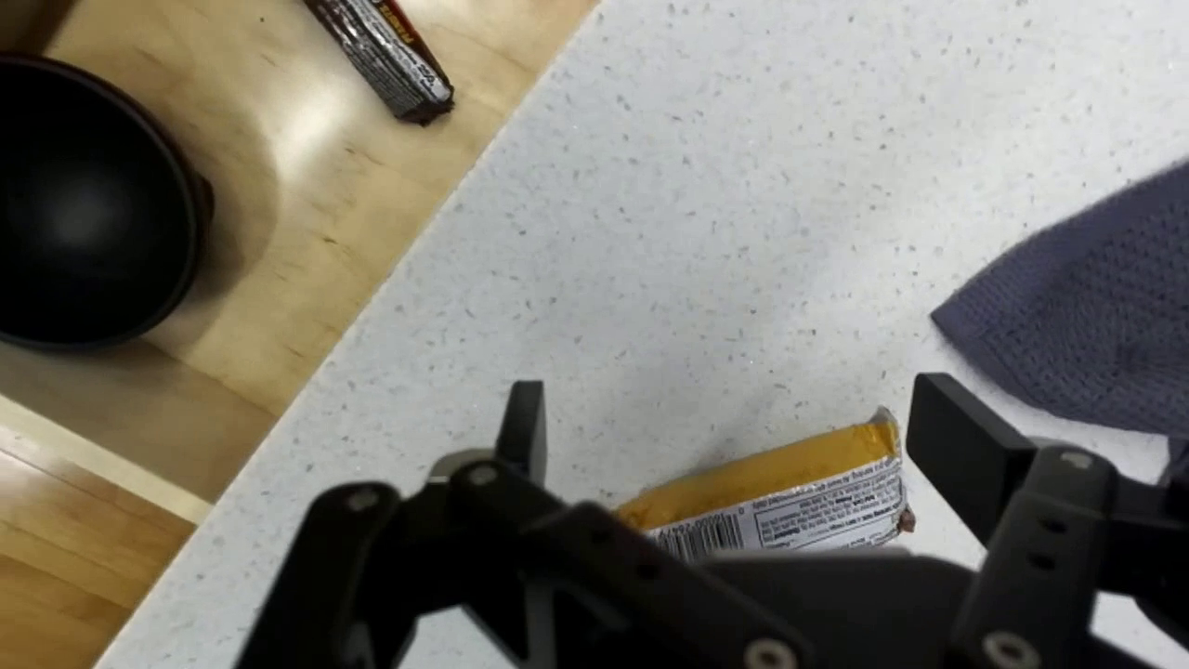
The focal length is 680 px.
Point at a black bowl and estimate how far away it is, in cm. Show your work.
Position in the image: (105, 193)
Opposite edges: (106, 83), (106, 344)
Span in the image = 344 - 83 = 261 px
Physical span: about 11.2 cm
Distance from the camera = focal length * physical span / span in the image = 680 * 11.2 / 261 = 29.2 cm
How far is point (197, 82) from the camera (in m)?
0.326
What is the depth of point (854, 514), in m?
0.245
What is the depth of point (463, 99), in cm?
34.6
